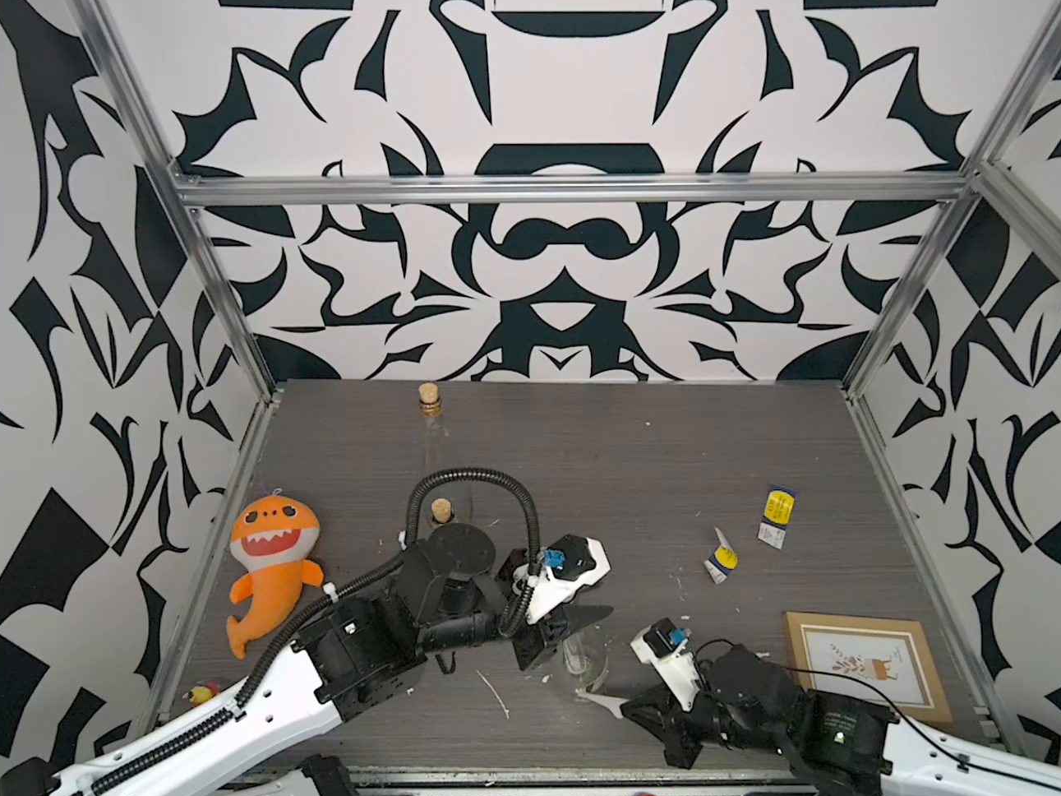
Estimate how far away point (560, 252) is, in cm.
104.7
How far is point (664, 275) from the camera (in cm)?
108.6
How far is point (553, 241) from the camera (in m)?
1.040
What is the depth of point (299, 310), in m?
1.137
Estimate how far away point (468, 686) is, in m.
0.870
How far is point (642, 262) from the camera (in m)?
1.063
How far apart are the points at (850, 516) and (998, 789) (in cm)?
59.5
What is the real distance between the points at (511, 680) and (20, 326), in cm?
72.3
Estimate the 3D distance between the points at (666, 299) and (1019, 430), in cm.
56.1
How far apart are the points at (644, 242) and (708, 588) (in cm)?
56.9
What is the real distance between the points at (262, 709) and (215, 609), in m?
0.588
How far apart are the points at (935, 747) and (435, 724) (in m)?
0.577
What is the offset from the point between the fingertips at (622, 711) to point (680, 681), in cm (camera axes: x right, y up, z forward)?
5.3, 6.3, -7.1
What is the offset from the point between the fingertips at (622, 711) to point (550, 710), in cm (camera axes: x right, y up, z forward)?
-8.6, -3.6, 9.1
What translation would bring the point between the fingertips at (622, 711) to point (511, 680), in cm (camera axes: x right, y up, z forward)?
-13.9, -0.3, 11.1
